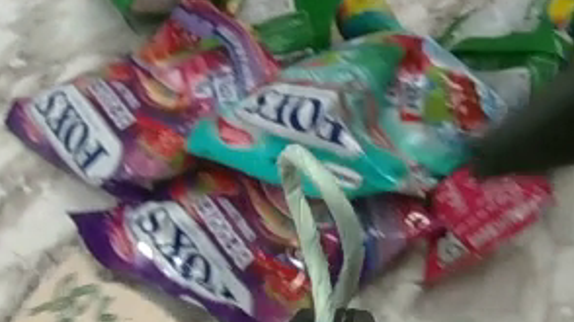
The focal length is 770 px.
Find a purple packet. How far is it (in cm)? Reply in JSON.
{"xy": [114, 125], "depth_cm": 43.9}
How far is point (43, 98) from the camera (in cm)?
47.0
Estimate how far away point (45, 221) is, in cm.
45.3
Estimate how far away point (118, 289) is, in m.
0.42
